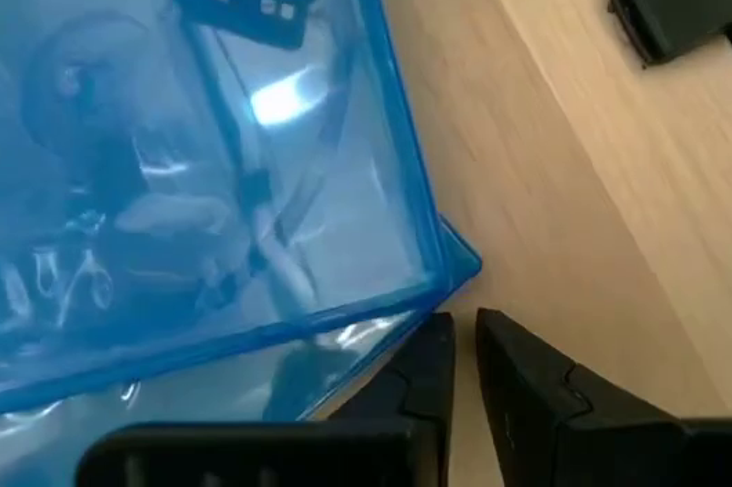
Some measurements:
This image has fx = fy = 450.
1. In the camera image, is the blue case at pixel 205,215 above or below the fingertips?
above
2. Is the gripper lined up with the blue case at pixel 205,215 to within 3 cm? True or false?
false
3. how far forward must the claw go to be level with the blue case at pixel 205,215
roughly 0.01 m
